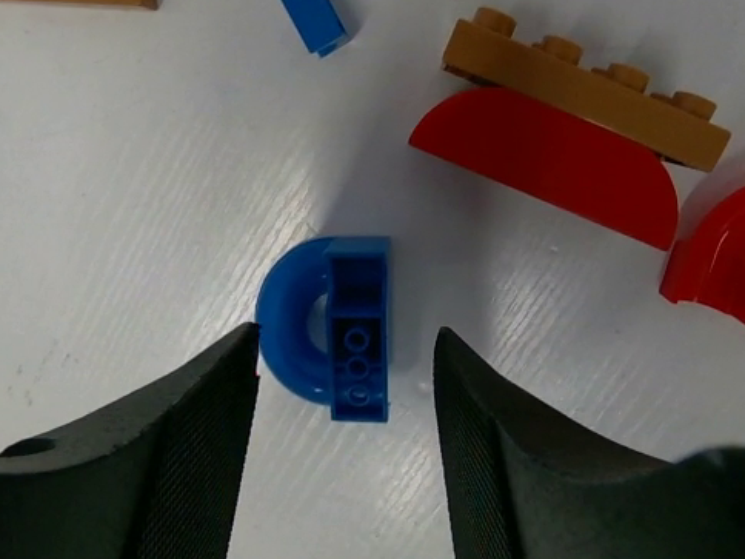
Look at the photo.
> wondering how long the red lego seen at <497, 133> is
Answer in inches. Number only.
2.2
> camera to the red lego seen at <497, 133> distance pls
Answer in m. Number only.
0.130
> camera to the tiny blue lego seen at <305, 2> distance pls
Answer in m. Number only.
0.148
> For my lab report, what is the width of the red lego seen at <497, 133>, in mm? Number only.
18
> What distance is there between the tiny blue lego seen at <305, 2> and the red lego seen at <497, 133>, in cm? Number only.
5.9
